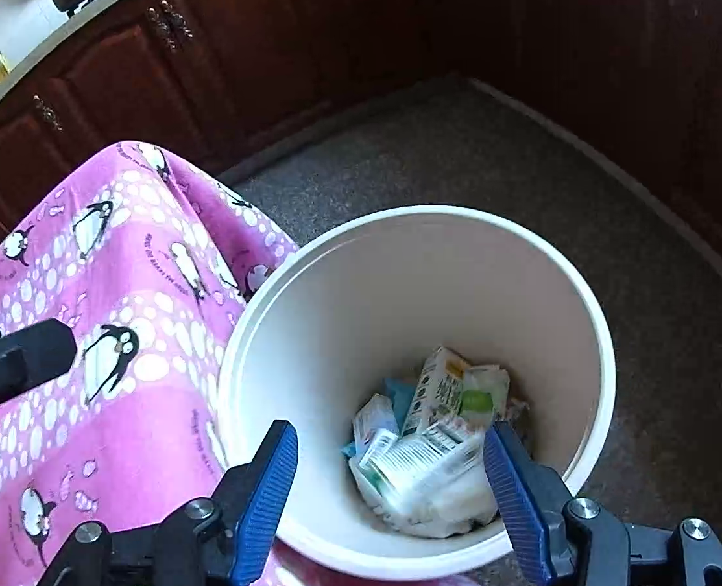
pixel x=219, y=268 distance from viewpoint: 14.4 in
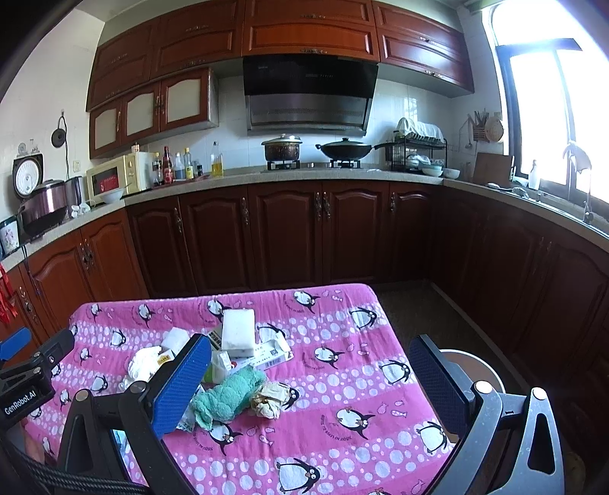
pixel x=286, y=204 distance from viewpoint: 48.9 in
